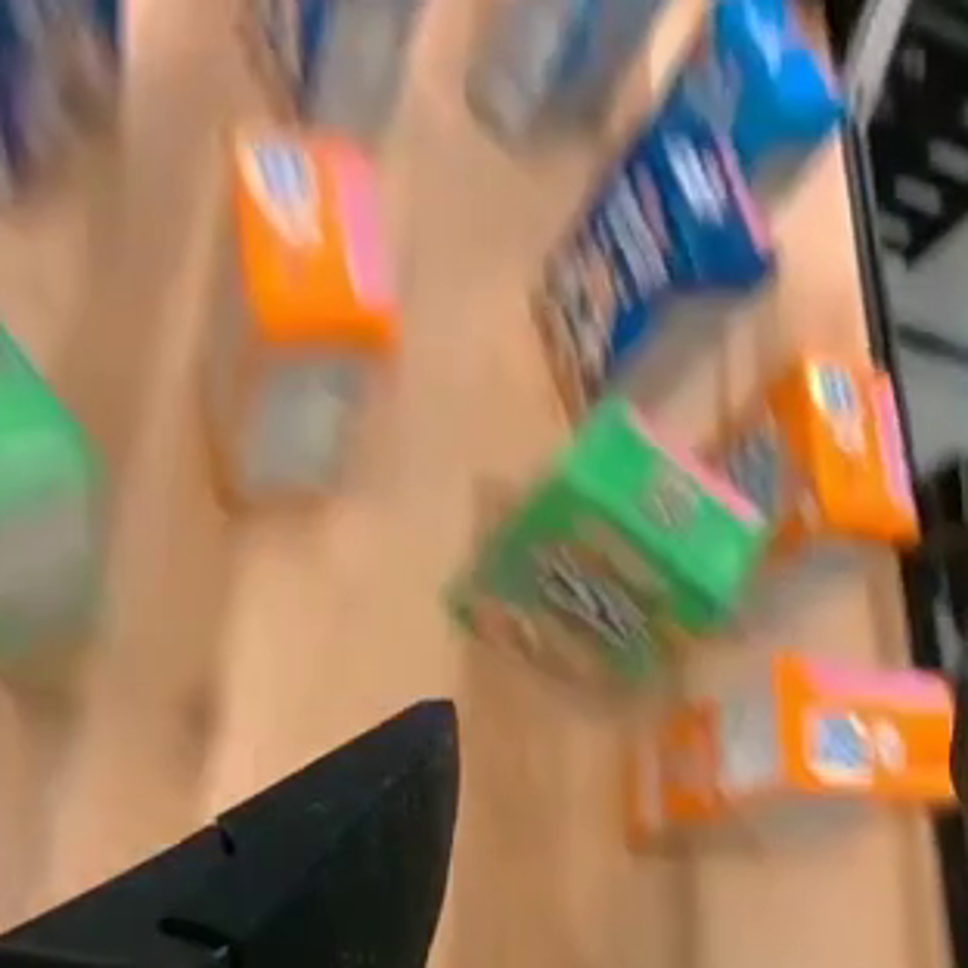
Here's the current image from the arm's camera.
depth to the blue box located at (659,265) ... 39.6 cm
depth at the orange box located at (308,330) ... 30.6 cm
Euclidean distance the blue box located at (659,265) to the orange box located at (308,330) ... 15.1 cm
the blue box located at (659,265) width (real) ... 7.8 cm
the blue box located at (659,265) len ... 12.2 cm
